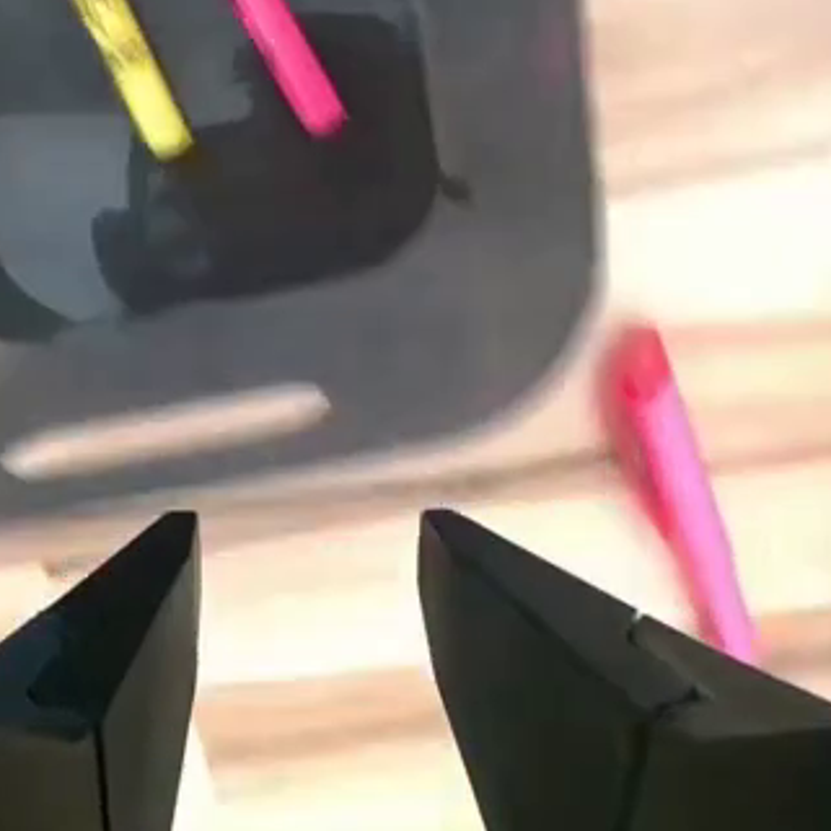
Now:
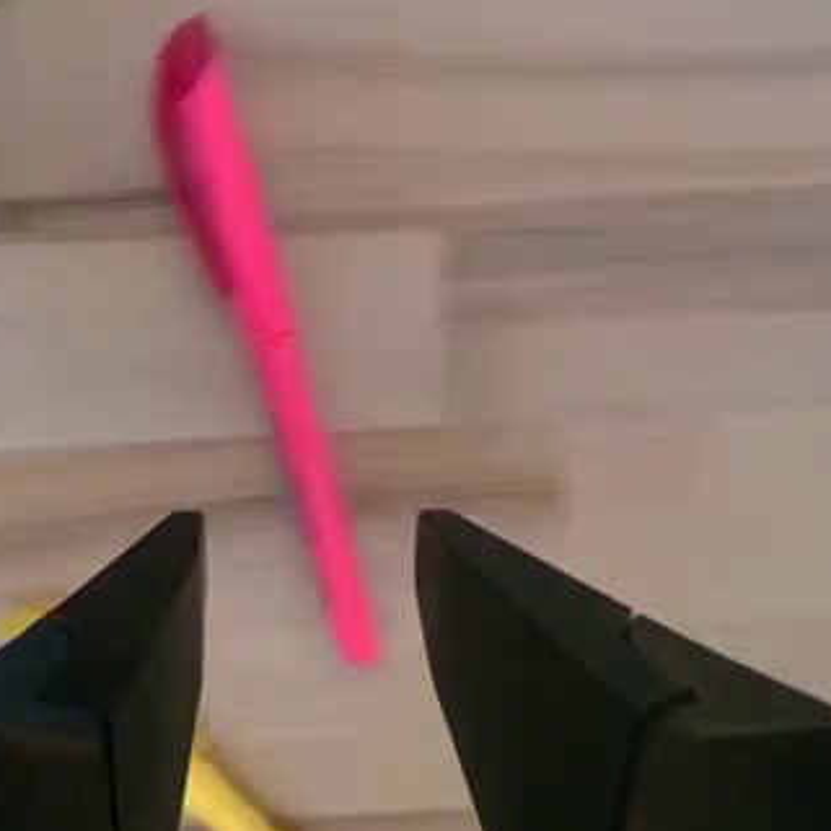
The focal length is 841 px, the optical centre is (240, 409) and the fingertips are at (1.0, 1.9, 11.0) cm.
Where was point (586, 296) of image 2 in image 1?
out of view
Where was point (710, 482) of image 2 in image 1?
out of view
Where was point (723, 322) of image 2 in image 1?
out of view
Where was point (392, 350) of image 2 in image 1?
[805, 551]
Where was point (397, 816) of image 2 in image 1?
out of view
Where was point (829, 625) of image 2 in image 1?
out of view
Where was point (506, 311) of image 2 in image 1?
out of view
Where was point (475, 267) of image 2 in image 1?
out of view
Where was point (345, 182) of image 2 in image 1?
[767, 428]
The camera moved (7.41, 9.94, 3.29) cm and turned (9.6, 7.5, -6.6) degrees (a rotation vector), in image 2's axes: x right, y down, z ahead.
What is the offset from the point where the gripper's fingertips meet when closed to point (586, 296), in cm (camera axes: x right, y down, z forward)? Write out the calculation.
In image 1: out of view, so can't triangulate
Depth by eye ≈ 18.2 cm
Right of the camera = (x - centre x) × depth / focal length = (586 - 240) × 18.2 / 841 = 7.5 cm
Down from the camera = (y - centre y) × depth / focal length = (296 - 409) × 18.2 / 841 = -2.4 cm
Offset = (right, down, depth) - fingertips = (7.5, -2.4, 18.2) - (1.0, 1.9, 11.0) = (6.5, -4.3, 7.2) cm
Between the fingers? no
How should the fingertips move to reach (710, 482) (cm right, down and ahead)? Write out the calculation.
In image 1: out of view, so can't triangulate
Depth by eye ≈ 19.0 cm
Right of the camera = (x - centre x) × depth / focal length = (710 - 240) × 19.0 / 841 = 10.6 cm
Down from the camera = (y - centre y) × depth / focal length = (482 - 409) × 19.0 / 841 = 1.6 cm
Offset = (right, down, depth) - fingertips = (10.6, 1.6, 19.0) - (1.0, 1.9, 11.0) = (9.6, -0.3, 8.0) cm
Between the fingers? no
